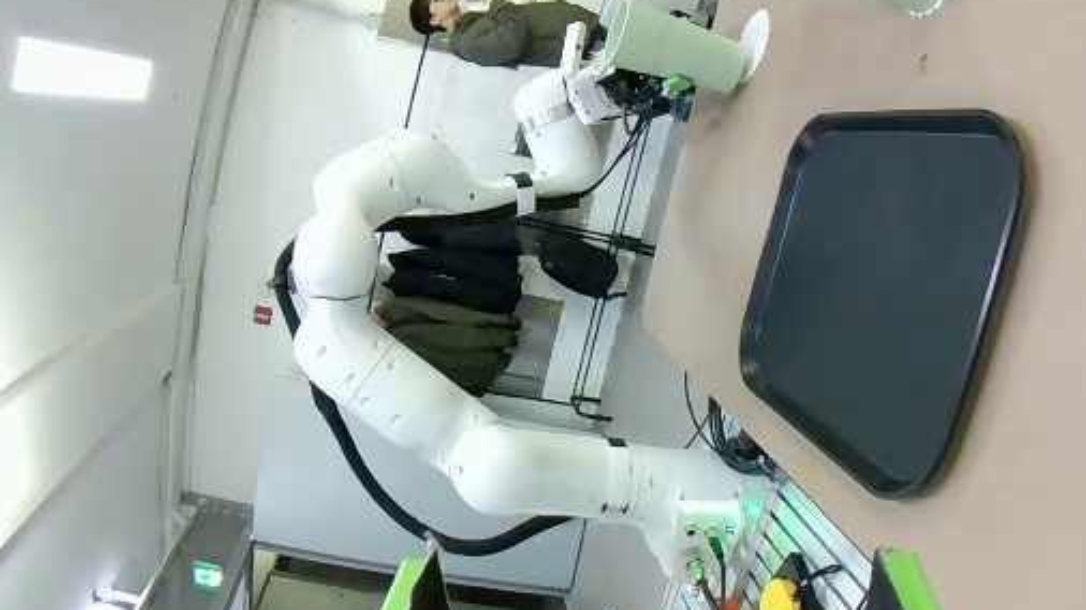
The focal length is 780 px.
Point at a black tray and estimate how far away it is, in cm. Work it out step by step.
Pixel: (900, 205)
Opposite edges: (829, 455), (926, 111)
Apparent span = √((926 − 829)² + (455 − 111)²) = 357 px
Actual span ≈ 26.4 cm
Depth = focal length × actual span / apparent span = 780 × 26.4 / 357 = 57.7 cm
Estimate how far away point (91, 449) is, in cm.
288.1
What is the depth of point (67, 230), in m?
2.46
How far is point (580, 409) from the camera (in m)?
4.55
